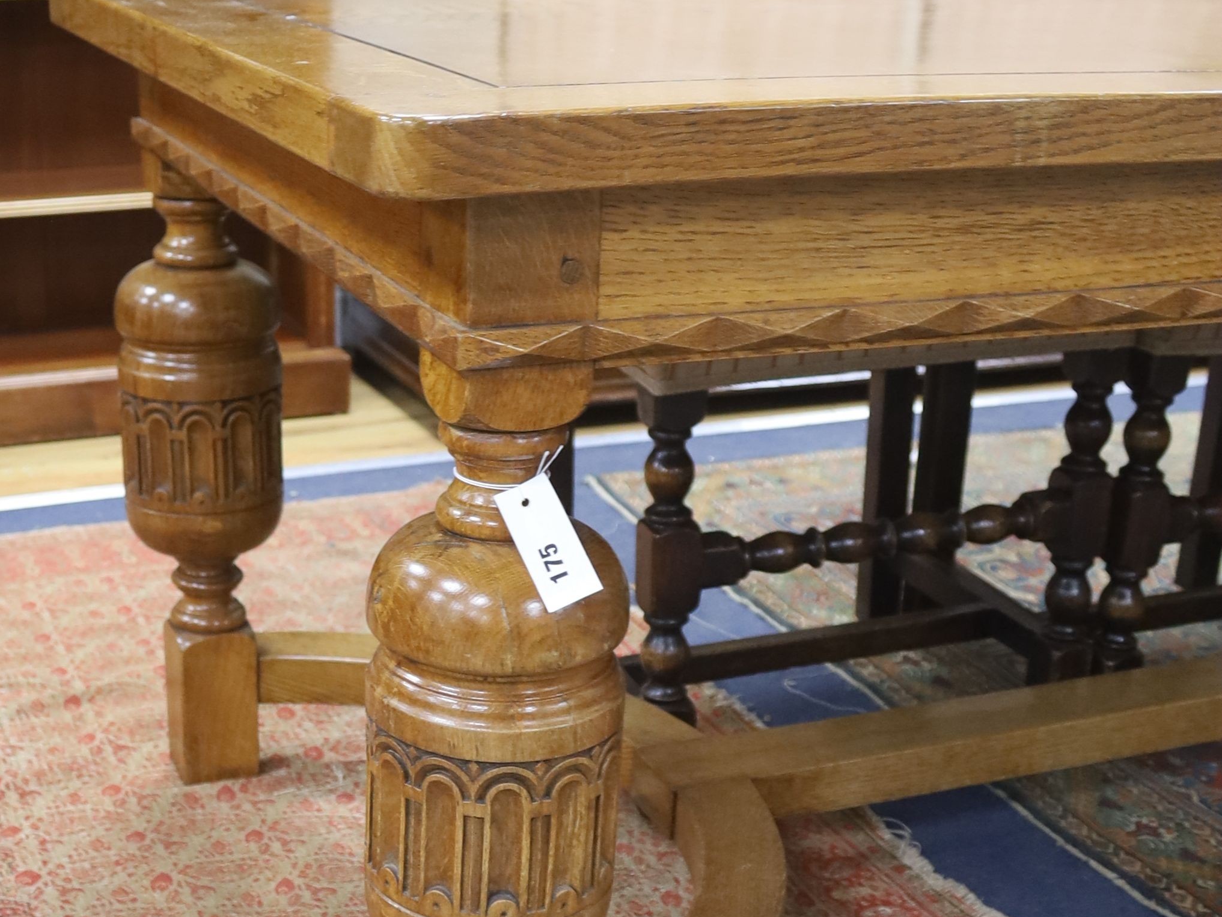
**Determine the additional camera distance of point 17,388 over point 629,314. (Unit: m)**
About 2.34 m

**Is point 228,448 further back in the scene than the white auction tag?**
Yes

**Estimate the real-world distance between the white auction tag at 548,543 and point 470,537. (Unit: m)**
About 0.05 m

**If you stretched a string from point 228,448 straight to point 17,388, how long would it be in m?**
About 1.57 m

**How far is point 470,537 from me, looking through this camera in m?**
About 1.78 m

